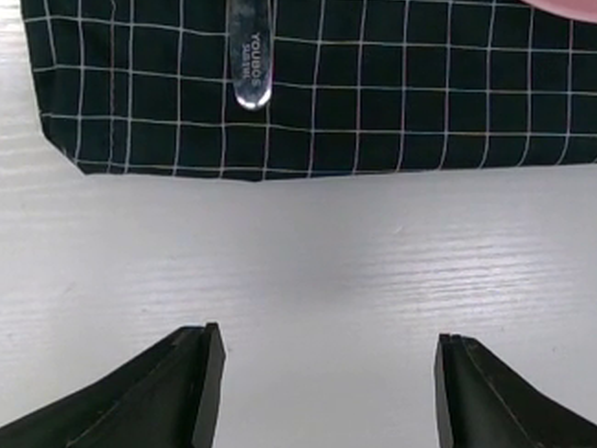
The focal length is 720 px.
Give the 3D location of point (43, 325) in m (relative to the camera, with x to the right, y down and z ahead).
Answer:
(-0.100, 0.040, 0.288)

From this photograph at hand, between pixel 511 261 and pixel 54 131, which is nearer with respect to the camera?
pixel 54 131

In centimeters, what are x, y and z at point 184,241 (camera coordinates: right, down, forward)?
(-4.4, 0.7, 28.8)

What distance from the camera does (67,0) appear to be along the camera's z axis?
0.25 metres

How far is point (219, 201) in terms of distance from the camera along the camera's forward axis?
0.938ft

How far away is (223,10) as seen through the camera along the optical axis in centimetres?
25.9

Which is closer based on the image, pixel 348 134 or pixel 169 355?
pixel 169 355

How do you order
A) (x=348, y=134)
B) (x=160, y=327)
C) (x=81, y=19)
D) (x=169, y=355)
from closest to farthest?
(x=169, y=355) → (x=81, y=19) → (x=348, y=134) → (x=160, y=327)

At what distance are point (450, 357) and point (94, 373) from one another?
0.663ft

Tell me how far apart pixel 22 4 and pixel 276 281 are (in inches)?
5.37

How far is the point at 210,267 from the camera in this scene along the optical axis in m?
0.29

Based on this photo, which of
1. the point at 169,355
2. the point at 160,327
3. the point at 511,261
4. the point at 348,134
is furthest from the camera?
the point at 511,261

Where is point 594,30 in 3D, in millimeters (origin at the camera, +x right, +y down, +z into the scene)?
(117, -77, 281)

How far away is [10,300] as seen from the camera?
28.3cm

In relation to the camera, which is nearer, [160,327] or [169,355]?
[169,355]

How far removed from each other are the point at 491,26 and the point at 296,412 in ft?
0.60

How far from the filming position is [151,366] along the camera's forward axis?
12.1 centimetres

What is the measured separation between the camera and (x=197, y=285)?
29.5 centimetres

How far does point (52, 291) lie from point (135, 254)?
3.5 cm

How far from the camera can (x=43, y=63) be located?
0.836ft

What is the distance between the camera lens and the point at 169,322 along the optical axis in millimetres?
297

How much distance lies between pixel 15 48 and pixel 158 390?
0.597 ft

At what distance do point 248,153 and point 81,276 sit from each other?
8.1 cm
